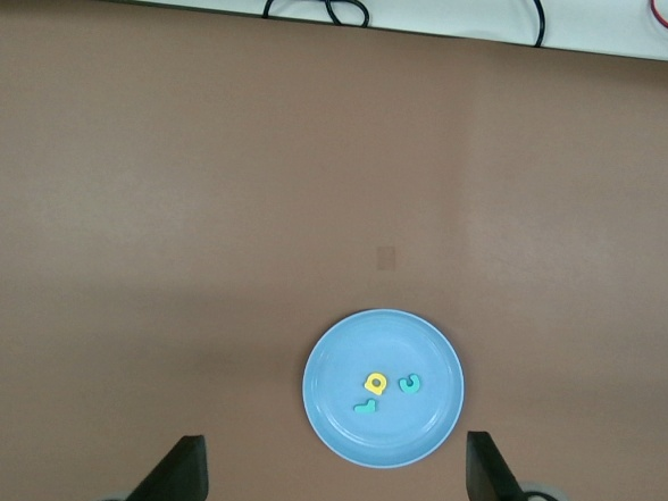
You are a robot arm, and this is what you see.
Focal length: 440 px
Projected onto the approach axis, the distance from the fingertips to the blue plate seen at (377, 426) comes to 38.4 centimetres.
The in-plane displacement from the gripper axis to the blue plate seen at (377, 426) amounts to 2.3 centimetres to the right and 16.2 centimetres down.
